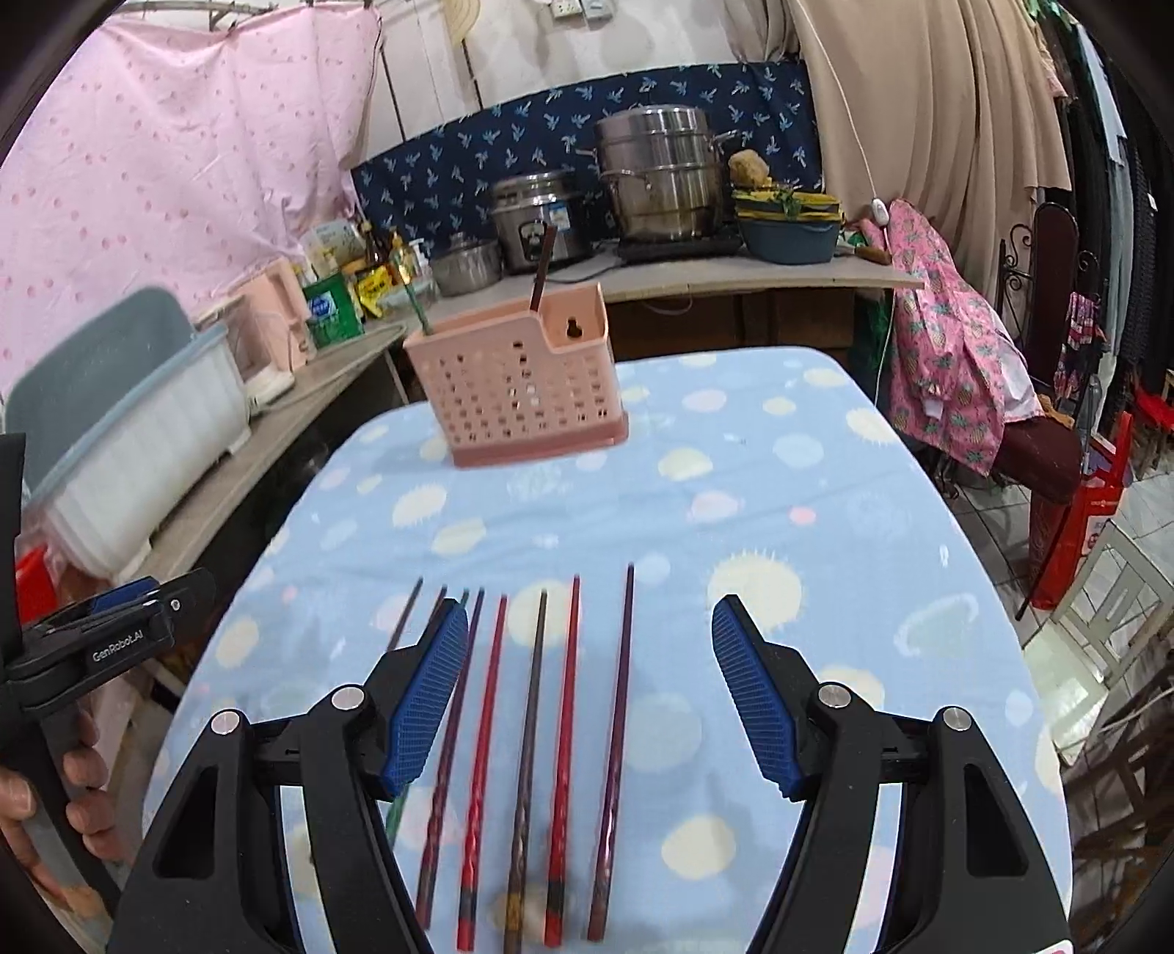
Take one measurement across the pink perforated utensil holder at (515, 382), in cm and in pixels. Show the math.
True span ≈ 16.0 cm
Edge pixels: (500, 304), (532, 459)
Span in the image = √((532 - 500)² + (459 - 304)²) = 158 px
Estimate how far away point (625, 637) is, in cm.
27.4
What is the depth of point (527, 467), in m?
0.44
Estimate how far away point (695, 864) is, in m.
0.16
